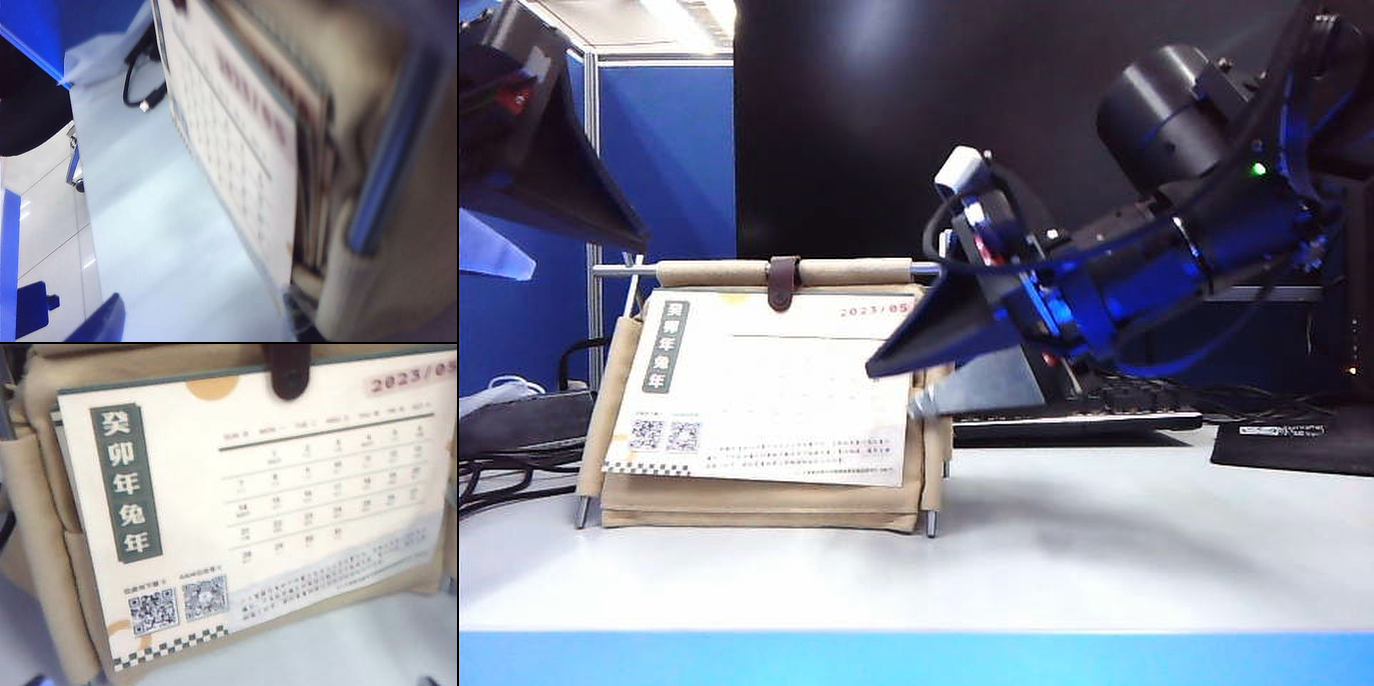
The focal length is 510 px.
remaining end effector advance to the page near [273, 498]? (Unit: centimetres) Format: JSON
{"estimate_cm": 11.1}
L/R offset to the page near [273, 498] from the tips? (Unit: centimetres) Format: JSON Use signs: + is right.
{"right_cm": 0.5}
